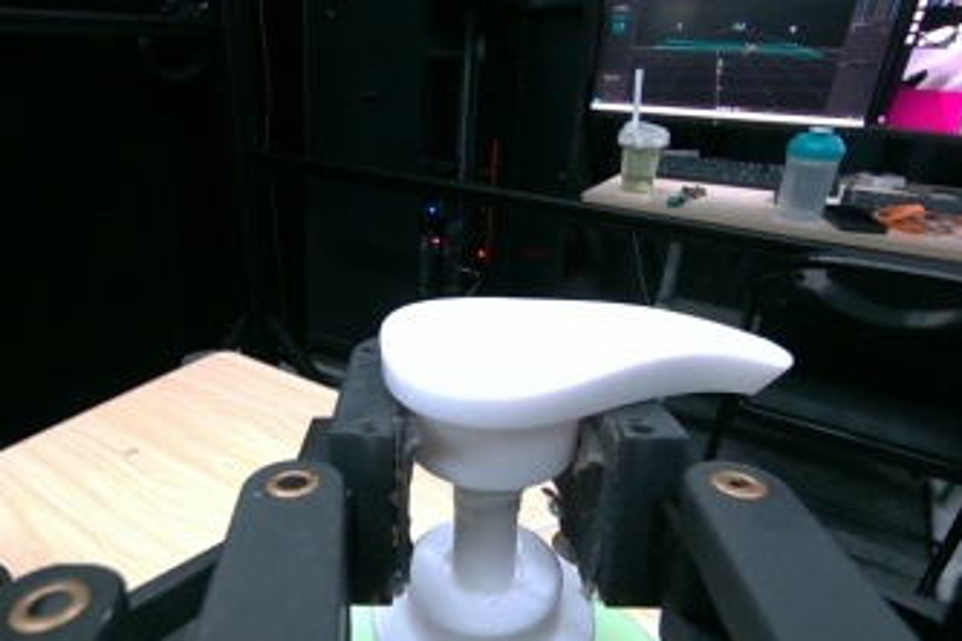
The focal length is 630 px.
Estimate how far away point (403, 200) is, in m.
1.739
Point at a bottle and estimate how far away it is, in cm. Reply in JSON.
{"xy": [816, 148], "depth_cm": 107.2}
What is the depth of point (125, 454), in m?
0.651
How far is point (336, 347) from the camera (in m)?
2.052
